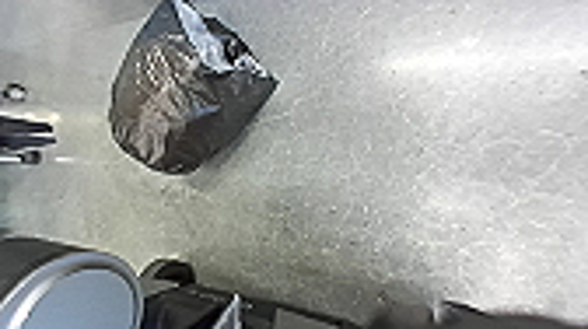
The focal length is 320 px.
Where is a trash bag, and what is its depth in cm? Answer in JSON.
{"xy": [194, 85], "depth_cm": 54.0}
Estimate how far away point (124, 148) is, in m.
0.639
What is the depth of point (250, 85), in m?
0.628
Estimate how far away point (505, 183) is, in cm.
46.5
